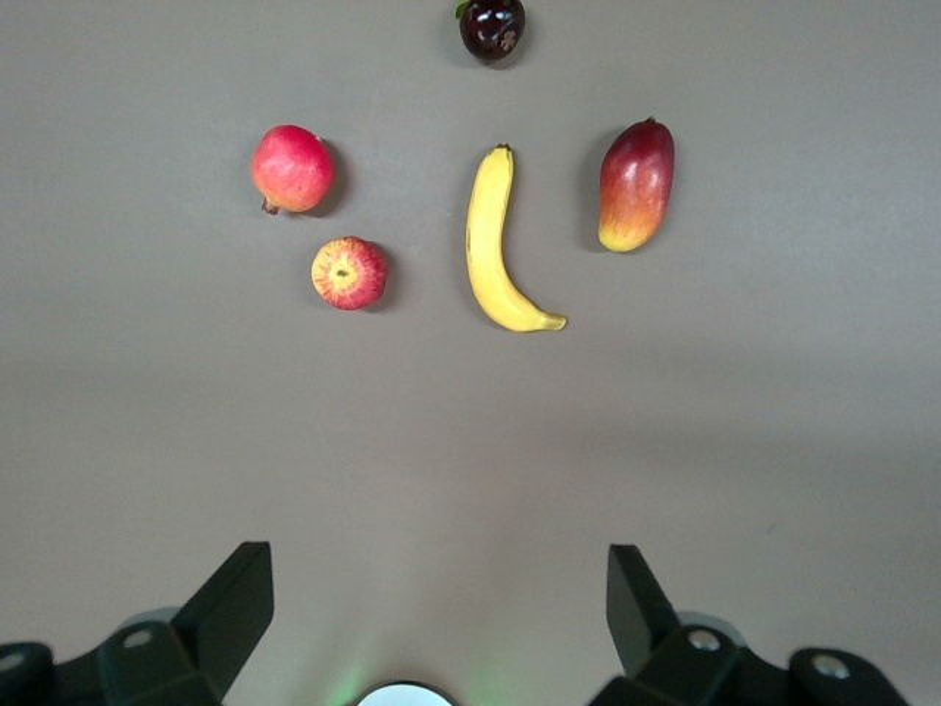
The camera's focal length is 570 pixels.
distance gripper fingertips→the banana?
The straight-line distance between the gripper tips and the banana is 42.4 cm.
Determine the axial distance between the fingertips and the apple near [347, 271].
The approach depth from the fingertips to the apple near [347, 271] is about 39.6 cm.
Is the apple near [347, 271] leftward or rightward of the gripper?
Compared with the jaws, the apple near [347, 271] is off to the left.
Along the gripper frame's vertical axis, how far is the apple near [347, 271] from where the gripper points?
For the arm to point straight at the apple near [347, 271], its up/down shift in gripper coordinates is 11.3 cm up.
